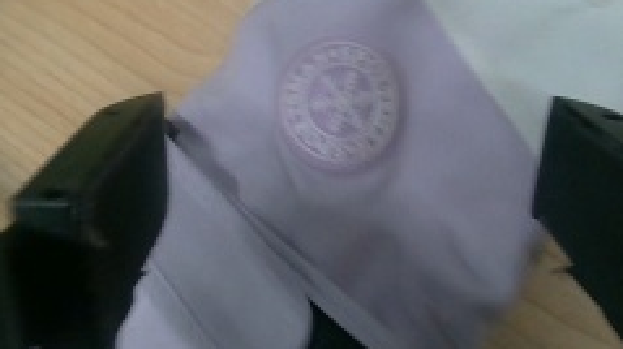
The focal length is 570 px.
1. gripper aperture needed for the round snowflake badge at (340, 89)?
~0.9 inches
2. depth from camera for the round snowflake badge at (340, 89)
~4.3 inches
